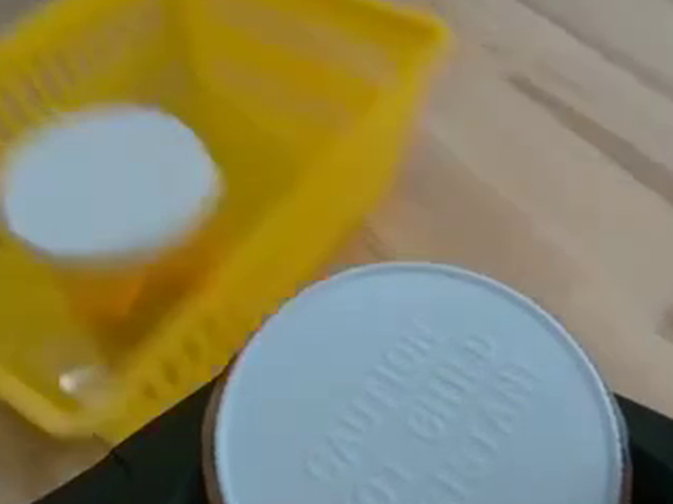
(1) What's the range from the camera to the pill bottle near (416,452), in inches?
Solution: It's roughly 2.6 inches from the lens.
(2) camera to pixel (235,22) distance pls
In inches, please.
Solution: Maybe 9.5 inches.
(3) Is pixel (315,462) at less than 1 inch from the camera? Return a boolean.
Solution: False
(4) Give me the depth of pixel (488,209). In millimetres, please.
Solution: The depth is 232 millimetres.
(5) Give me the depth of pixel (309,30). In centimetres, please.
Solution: The depth is 22.6 centimetres.
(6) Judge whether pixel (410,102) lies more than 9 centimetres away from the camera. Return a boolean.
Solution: True
